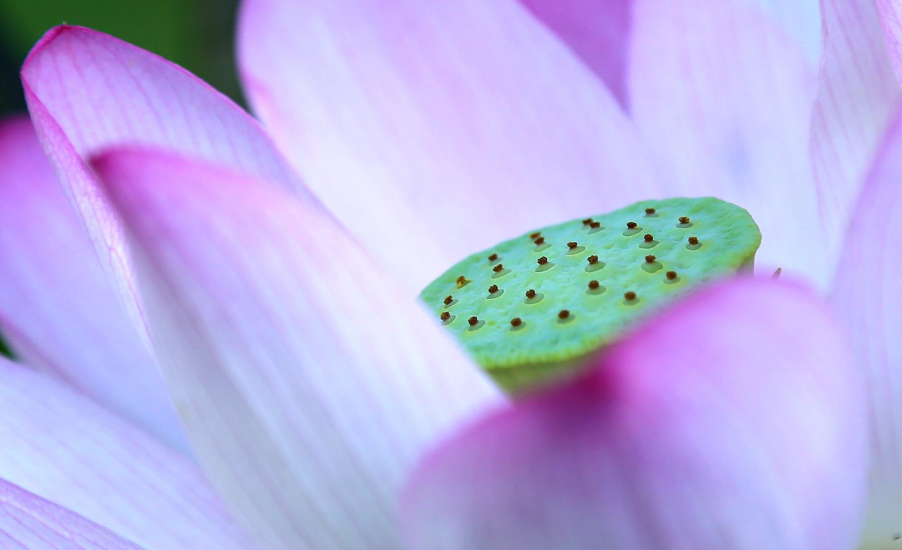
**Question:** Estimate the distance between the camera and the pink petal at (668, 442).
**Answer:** 13.8 cm or so.

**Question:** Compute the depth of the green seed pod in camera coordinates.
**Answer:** Roughly 19.5 cm from the viewpoint.

